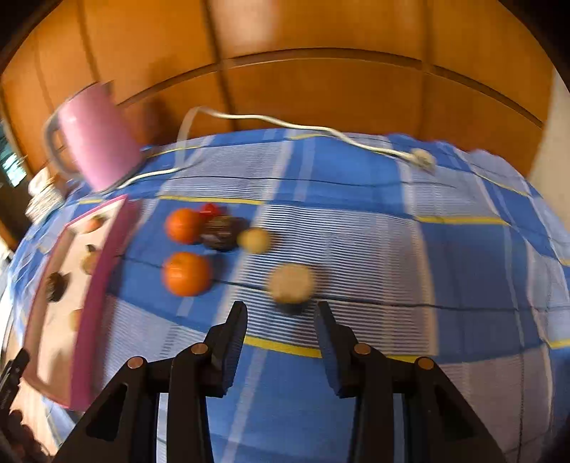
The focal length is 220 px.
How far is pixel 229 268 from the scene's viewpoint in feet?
0.666

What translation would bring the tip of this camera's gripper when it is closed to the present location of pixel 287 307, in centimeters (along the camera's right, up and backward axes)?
(0.5, -1.2, -4.3)

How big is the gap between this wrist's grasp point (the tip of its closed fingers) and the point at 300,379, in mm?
58

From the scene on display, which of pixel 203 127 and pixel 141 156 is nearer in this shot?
pixel 141 156

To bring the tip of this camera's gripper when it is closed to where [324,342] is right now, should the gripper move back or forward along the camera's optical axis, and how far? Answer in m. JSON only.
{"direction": "back", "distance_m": 0.040}

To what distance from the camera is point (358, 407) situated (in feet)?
0.164

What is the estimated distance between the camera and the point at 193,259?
0.176 m

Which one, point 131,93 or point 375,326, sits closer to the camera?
point 375,326

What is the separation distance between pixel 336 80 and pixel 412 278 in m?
0.351

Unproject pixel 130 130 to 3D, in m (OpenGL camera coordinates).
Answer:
(-0.321, 0.251, -0.335)

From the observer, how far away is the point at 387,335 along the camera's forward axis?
0.145 meters

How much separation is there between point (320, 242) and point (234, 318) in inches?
5.27

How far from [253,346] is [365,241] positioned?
0.141 m

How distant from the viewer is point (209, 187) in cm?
28.8

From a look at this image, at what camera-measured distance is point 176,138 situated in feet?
1.478

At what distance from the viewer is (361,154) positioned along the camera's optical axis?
26.7 centimetres

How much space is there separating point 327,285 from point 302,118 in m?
0.344

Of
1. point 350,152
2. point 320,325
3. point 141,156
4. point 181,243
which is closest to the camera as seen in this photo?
point 320,325

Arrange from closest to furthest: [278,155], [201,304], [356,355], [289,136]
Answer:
[356,355] < [201,304] < [278,155] < [289,136]

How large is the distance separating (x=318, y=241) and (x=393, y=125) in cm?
31.8

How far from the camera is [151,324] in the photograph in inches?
6.69

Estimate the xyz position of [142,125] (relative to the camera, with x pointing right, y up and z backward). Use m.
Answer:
(-0.363, 0.323, -0.423)

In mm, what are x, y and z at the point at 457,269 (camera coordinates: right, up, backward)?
(178, -21, -167)

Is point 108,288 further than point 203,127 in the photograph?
No

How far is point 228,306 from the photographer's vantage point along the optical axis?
178mm

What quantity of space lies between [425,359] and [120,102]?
71.1 centimetres

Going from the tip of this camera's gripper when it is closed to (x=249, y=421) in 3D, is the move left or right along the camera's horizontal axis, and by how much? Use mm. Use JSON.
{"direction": "left", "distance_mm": 22}
